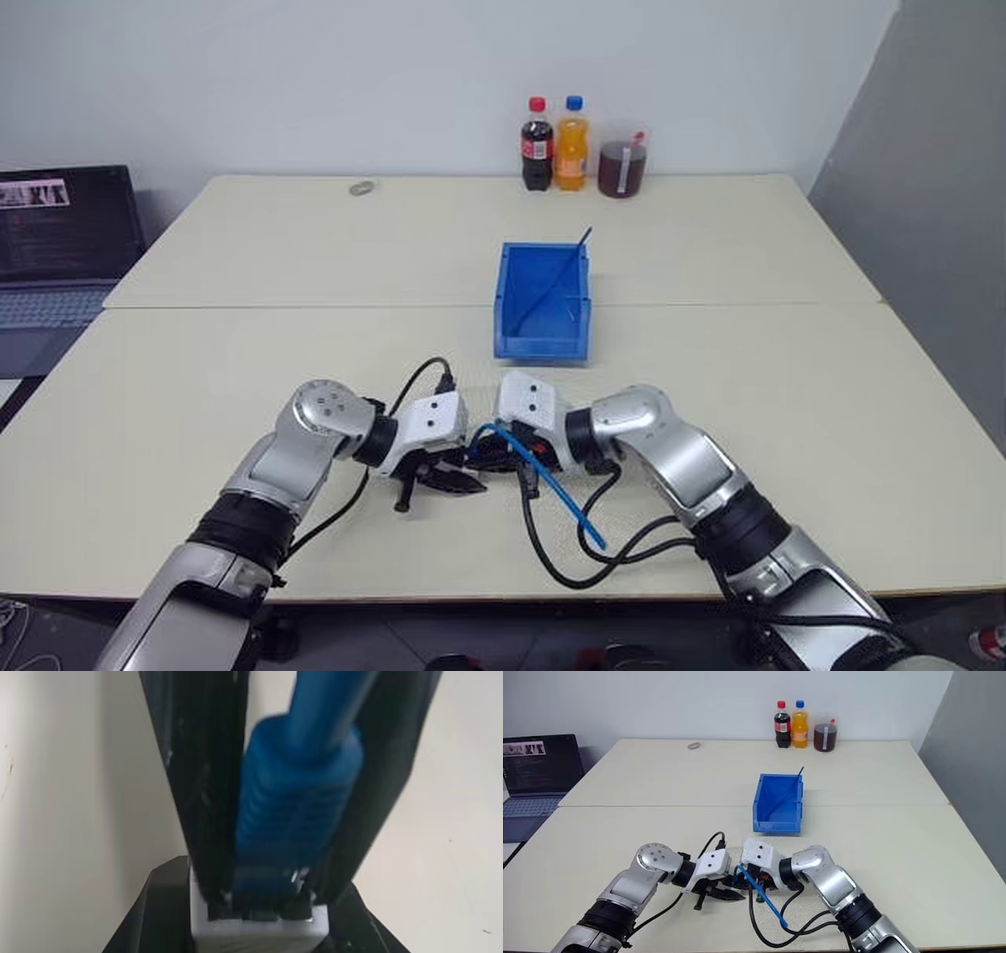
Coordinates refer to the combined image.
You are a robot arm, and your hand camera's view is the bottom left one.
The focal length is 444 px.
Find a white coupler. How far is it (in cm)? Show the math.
Pixel: (258, 944)
Edge pixels: (190, 931), (326, 935)
Size in the image = sqrt((326 - 190)^2 + (935 - 931)^2) = 136 px
True size: about 2.0 cm
Distance = focal length * true size / size in the image = 444 * 2.0 / 136 = 6.5 cm
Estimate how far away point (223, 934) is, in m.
0.066
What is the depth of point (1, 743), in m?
0.119
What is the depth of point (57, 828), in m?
0.108
